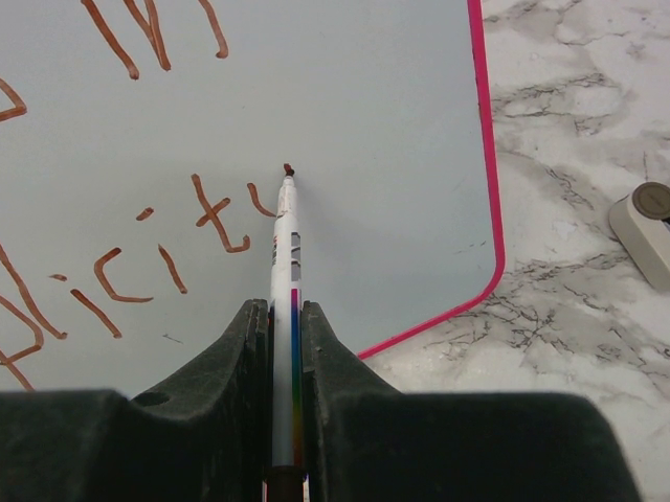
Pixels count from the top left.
(1) closest to cam between point column 615, row 27 and point column 421, row 131?
Solution: point column 421, row 131
(2) Depth estimate for point column 617, row 206, please. Report lengths in cm. Number only.
Solution: 31.4
(3) Are the camera and point column 248, row 451 separated by more than 10 centimetres?
Solution: No.
